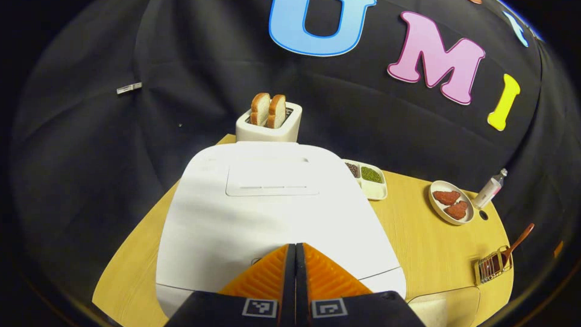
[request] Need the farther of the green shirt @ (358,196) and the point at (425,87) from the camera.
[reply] not found
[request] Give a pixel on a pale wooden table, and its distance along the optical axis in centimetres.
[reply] (430,245), 34.3 centimeters
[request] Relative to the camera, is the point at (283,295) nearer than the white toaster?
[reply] yes
